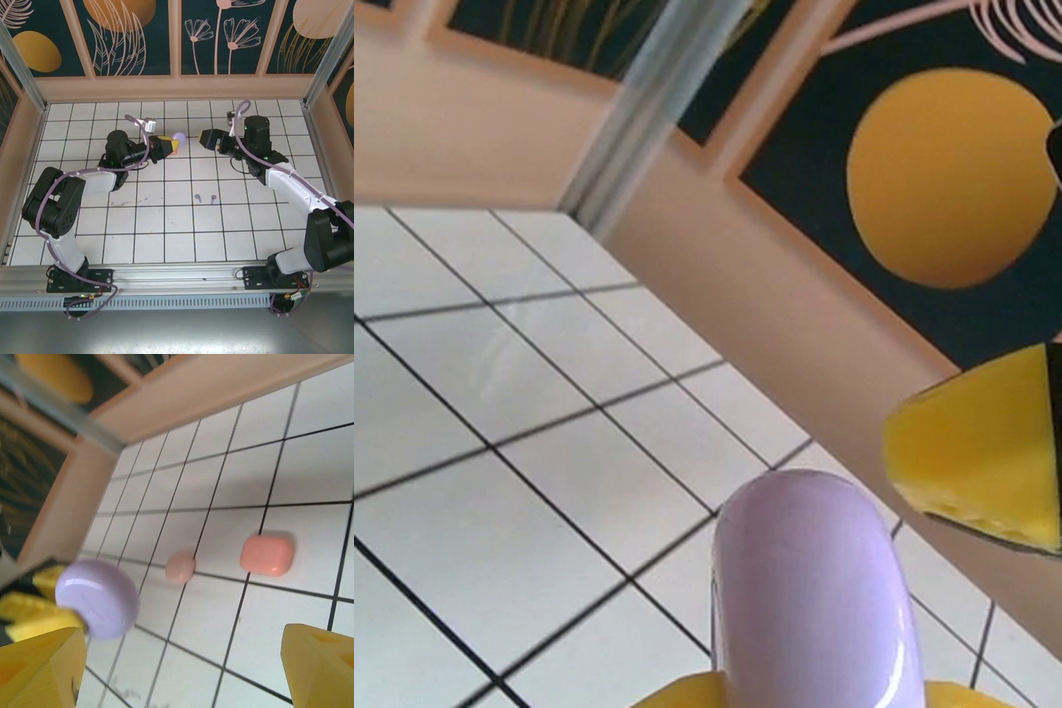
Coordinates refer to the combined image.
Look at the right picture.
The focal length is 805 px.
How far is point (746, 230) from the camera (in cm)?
73.1
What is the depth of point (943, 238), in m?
0.68
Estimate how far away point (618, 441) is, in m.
0.49
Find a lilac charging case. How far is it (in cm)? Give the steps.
Pixel: (811, 674)
Endpoints: (725, 704), (922, 678)
Size in pixels = √((922 - 725)² + (704 - 678)²) = 199 px
True size ≈ 1.9 cm
Distance = focal length × true size / size in pixels = 805 × 1.9 / 199 = 7.7 cm
